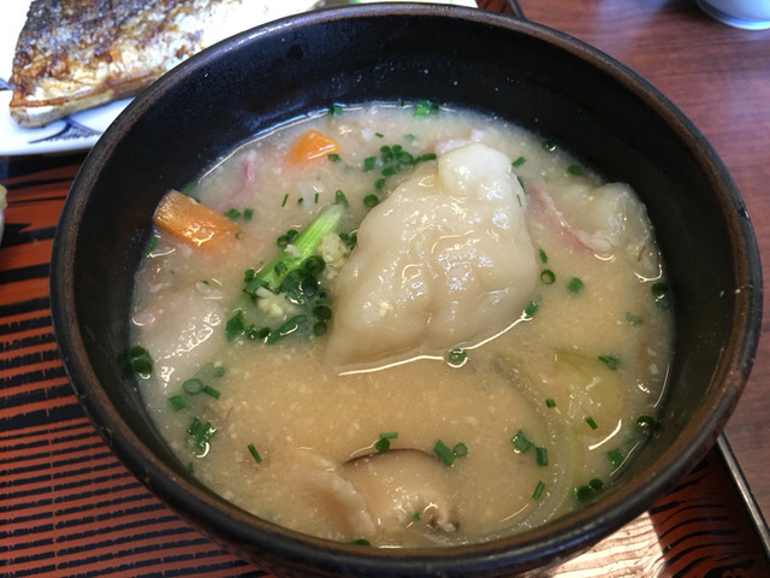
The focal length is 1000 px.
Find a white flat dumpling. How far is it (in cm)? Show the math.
Position in the image: (437, 264)
Endpoints: (343, 365), (514, 177)
Apparent size = √((514 − 343)² + (365 − 177)²) = 254 px
Real size ≈ 5.7 cm
Distance from the camera = focal length × real size ÷ apparent size = 1000 × 5.7 ÷ 254 = 22.4 cm
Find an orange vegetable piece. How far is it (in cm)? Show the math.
Position in the image: (191, 220)
Endpoints: (158, 207), (234, 234)
Apparent size = √((234 − 158)² + (234 − 207)²) = 81 px
Real size ≈ 2.0 cm
Distance from the camera = focal length × real size ÷ apparent size = 1000 × 2.0 ÷ 81 = 24.7 cm
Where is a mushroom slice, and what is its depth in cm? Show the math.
Position in the image: (403, 490)
Endpoints: (344, 465), (456, 514)
Apparent size = √((456 − 344)² + (514 − 465)²) = 122 px
Real size ≈ 2.5 cm
Distance from the camera = focal length × real size ÷ apparent size = 1000 × 2.5 ÷ 122 = 20.5 cm
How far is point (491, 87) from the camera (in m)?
0.267
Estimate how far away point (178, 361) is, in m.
0.226
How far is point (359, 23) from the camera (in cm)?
25.2
